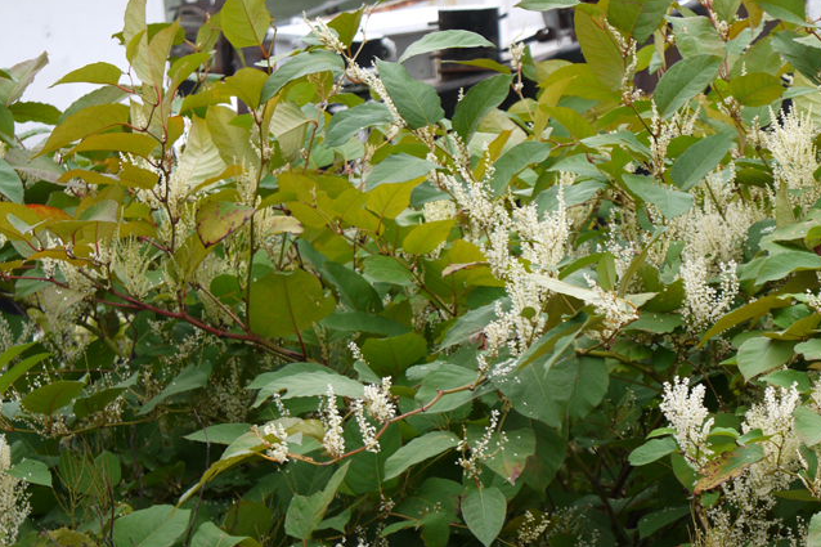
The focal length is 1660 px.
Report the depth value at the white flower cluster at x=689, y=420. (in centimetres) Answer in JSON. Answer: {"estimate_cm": 157}
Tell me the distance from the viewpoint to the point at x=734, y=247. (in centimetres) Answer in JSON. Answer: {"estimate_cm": 184}
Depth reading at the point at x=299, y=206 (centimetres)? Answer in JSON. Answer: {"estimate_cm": 181}
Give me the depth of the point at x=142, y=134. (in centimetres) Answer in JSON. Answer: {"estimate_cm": 175}
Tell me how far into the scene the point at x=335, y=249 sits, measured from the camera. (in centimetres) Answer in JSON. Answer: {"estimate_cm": 191}
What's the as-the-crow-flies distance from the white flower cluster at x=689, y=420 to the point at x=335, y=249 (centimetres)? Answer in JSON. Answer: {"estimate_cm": 55}
